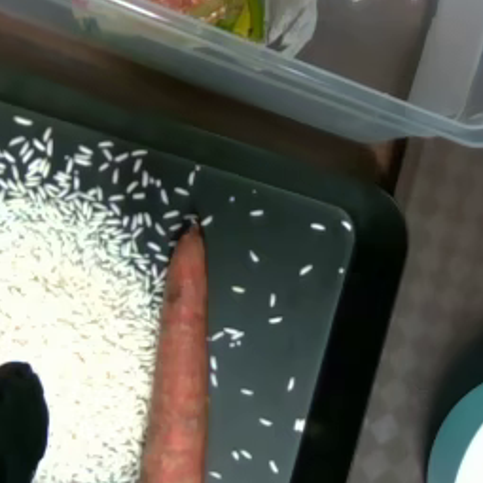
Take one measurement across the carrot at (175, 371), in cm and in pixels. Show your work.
Actual size: about 2.2 cm
Edges: (157, 369), (207, 375)
Size in the image = sqrt((207 - 157)^2 + (375 - 369)^2) = 50 px
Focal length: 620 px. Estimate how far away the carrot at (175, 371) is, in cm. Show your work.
Distance from the camera = focal length * actual size / size in the image = 620 * 2.2 / 50 = 27.3 cm
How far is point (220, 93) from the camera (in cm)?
29.0
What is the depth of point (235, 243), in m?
0.288
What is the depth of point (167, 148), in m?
0.279
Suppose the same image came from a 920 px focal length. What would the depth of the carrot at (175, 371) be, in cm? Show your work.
Distance from the camera = focal length * actual size / size in the image = 920 * 2.2 / 50 = 40.5 cm
